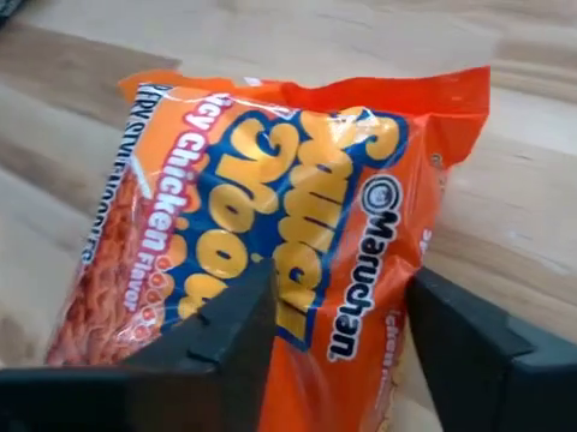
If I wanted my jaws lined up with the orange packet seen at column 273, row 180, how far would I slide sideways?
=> 1.9 centimetres left
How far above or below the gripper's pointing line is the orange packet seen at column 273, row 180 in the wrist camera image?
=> 2.9 centimetres up
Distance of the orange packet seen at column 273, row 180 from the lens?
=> ~10.3 centimetres
